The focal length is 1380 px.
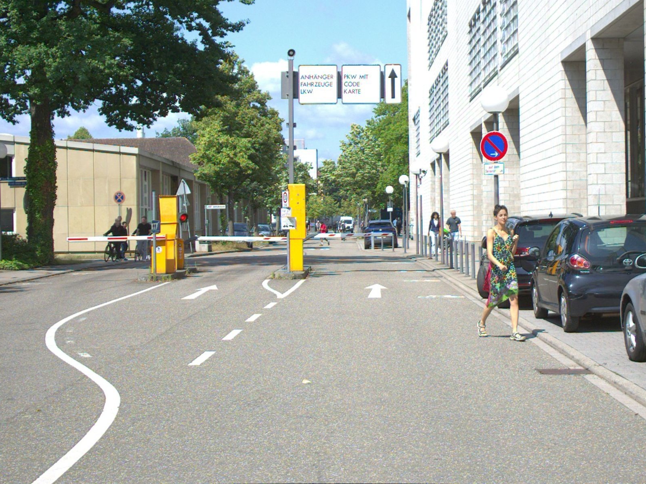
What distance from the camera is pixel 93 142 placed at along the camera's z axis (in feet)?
211

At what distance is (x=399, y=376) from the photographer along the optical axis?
1338 cm

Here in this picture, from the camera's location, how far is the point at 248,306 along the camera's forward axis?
23928mm

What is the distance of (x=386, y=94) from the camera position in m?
36.5

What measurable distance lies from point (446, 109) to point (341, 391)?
2595 inches

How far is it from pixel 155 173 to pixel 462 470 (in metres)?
62.0

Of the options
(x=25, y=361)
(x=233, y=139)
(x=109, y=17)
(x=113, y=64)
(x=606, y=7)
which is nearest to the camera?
(x=25, y=361)

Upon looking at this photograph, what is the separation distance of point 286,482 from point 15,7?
118ft

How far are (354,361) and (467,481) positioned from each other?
670 centimetres

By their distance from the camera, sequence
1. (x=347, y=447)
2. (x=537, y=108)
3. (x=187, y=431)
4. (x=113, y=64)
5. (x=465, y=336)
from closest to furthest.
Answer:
(x=347, y=447) → (x=187, y=431) → (x=465, y=336) → (x=537, y=108) → (x=113, y=64)

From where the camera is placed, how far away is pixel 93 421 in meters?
10.4

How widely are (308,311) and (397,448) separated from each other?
13185 mm

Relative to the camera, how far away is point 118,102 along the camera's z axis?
5234cm

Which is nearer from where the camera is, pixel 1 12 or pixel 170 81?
pixel 1 12

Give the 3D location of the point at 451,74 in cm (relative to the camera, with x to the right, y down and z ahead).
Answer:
(678, -874, 7259)

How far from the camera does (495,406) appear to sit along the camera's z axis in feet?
37.1

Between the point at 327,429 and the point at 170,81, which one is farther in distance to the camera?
the point at 170,81

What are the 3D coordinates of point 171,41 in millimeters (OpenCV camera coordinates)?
(-5229, -6882, 47811)

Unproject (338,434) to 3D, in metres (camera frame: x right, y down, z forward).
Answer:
(0.11, 1.35, 9.78)

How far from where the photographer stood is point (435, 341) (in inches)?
676

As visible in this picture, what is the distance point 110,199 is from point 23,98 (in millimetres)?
22763

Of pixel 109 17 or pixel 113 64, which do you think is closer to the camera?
pixel 113 64

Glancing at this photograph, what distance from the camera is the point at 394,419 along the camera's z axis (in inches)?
412
